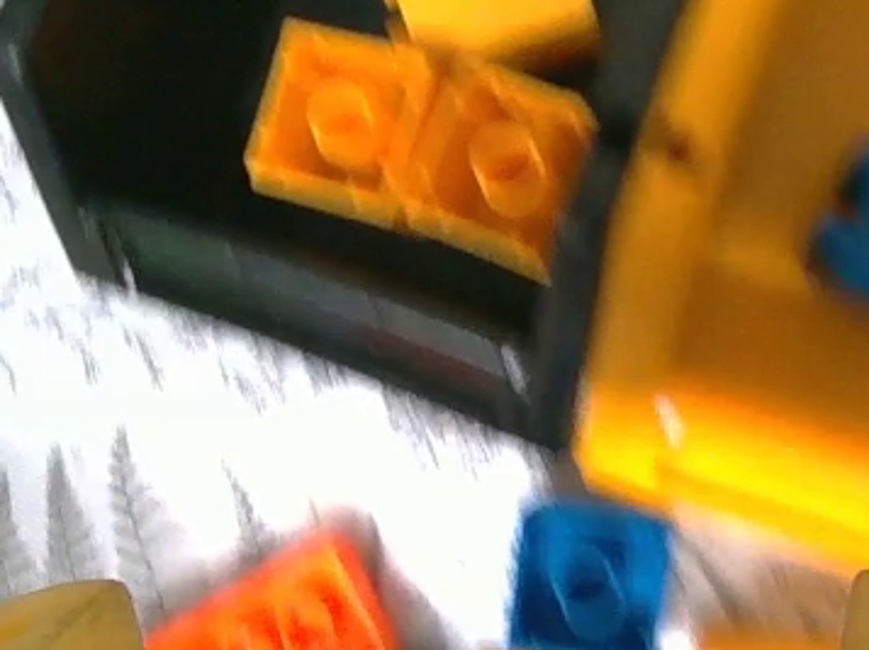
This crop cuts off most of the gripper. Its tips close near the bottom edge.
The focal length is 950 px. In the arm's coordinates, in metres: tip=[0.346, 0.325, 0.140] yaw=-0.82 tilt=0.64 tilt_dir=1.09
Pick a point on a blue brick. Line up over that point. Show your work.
Blue brick: pixel (590, 580)
Spot straight below the gripper: (610, 511)
Offset right in the picture: about -0.004 m
Offset up in the picture: about -0.014 m
Picture right, in the arm's axes = (cos(yaw), sin(yaw)) = (cos(-0.82), sin(-0.82)) = (0.682, -0.731)
Picture up, in the arm's axes = (-sin(yaw), cos(yaw)) = (0.731, 0.682)
Move = offset right * picture right + offset up * picture up = -0.004 * (0.682, -0.731) + (-0.014) * (0.731, 0.682) = (-0.013, -0.007) m
Goal = tip + move = (0.346, 0.325) + (-0.013, -0.007) = (0.333, 0.318) m
Length of the move = sqrt((-0.013)^2 + (-0.007)^2) = 0.015 m
Lined up to begin with (within 0.02 m)? 0.015 < 0.02, so yes
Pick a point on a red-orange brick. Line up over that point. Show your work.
Red-orange brick: pixel (268, 648)
Spot straight below the gripper: (610, 511)
Offset right in the picture: about -0.079 m
Offset up in the picture: about -0.032 m
Picture right, in the arm's axes = (cos(yaw), sin(yaw)) = (cos(-0.82), sin(-0.82)) = (0.682, -0.731)
Picture up, in the arm's axes = (-sin(yaw), cos(yaw)) = (0.731, 0.682)
Move = offset right * picture right + offset up * picture up = -0.079 * (0.682, -0.731) + (-0.032) * (0.731, 0.682) = (-0.077, 0.036) m
Goal = tip + move = (0.346, 0.325) + (-0.077, 0.036) = (0.269, 0.361) m
Length of the move = sqrt((-0.077)^2 + 0.036^2) = 0.085 m
Lined up to begin with (within 0.02 m)? 0.085 >= 0.02, so no
